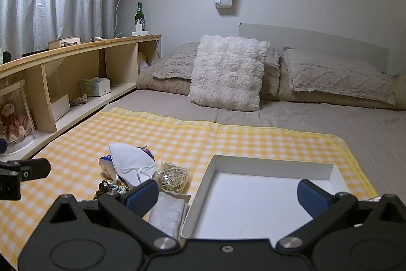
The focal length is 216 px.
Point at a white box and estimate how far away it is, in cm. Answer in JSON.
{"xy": [254, 204], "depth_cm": 44.4}
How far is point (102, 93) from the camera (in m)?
0.961
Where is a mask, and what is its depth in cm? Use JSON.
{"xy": [129, 161], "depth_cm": 46.5}
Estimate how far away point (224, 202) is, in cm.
45.1
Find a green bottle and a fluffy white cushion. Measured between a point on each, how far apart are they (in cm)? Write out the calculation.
Green bottle: pixel (139, 14), depth ≈ 130.2 cm
Fluffy white cushion: pixel (228, 74), depth ≈ 97.9 cm
Difference in the image plane ≈ 85.3 cm
Depth difference = 130.2 - 97.9 = 32.3 cm
Total distance = sqrt(difference in the image plane^2 + depth difference^2) = sqrt(85.3^2 + 32.3^2) = 91.2 cm
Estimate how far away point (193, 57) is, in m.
1.152
